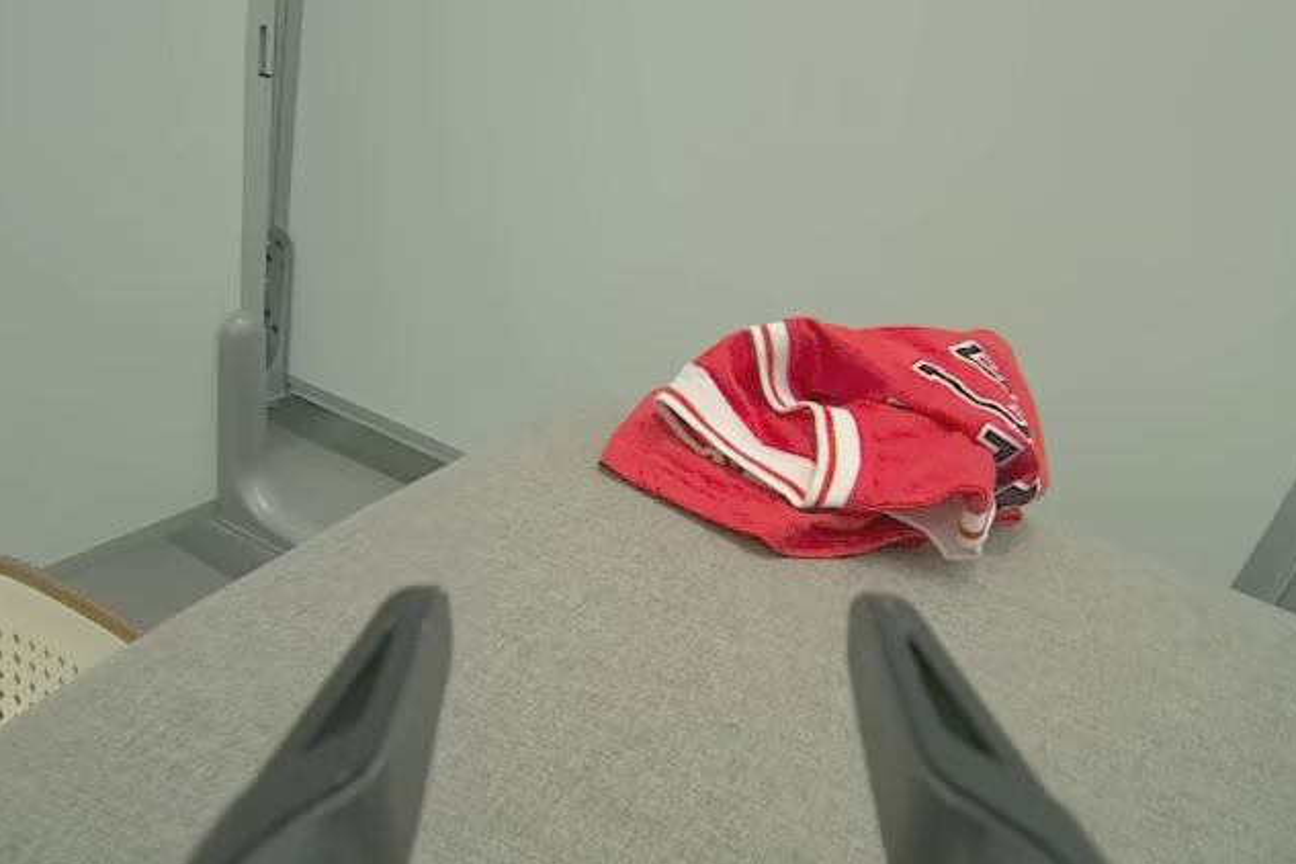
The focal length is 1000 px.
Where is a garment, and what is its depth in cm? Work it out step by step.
Location: (840, 441)
Opposite edges: (615, 435), (1041, 441)
Size in pixels = √((1041 - 615)² + (441 - 435)²) = 426 px
True size ≈ 18.7 cm
Depth = focal length · true size / size in pixels = 1000 · 18.7 / 426 = 43.9 cm
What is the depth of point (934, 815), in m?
0.080
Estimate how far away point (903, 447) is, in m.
0.420
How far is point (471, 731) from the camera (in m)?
0.298
